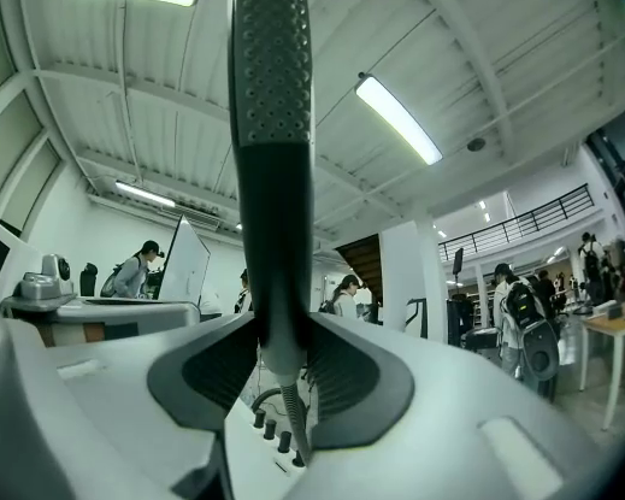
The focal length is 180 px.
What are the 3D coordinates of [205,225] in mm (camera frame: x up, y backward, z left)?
(470, -3402, 2262)

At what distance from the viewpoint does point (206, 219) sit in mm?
3262

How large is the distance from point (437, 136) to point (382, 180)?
36.20 inches

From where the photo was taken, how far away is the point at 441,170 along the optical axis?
208.7 cm

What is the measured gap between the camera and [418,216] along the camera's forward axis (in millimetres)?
2656

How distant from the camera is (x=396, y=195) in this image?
2.719 metres

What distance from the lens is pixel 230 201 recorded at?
2877 mm

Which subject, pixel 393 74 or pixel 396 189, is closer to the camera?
pixel 393 74

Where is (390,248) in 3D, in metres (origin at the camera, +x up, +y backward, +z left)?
(0.001, -3.290, -1.446)

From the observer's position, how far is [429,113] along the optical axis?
4.422 feet

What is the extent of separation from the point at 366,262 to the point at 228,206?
332.5cm

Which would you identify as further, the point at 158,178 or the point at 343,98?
the point at 158,178

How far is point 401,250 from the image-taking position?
11.013 ft

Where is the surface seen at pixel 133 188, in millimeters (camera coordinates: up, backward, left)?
(916, -1986, 2896)

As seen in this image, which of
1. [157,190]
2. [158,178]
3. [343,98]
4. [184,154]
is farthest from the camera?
[157,190]

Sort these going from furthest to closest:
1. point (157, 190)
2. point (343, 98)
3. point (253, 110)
point (157, 190), point (343, 98), point (253, 110)

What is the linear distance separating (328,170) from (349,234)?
1.936m

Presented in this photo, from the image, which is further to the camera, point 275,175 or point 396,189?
point 396,189

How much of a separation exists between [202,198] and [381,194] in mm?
2884

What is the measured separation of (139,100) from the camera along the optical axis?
985mm

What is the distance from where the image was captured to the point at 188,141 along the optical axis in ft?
5.408

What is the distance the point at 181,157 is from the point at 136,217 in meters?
2.355

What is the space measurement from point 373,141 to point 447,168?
117.8cm
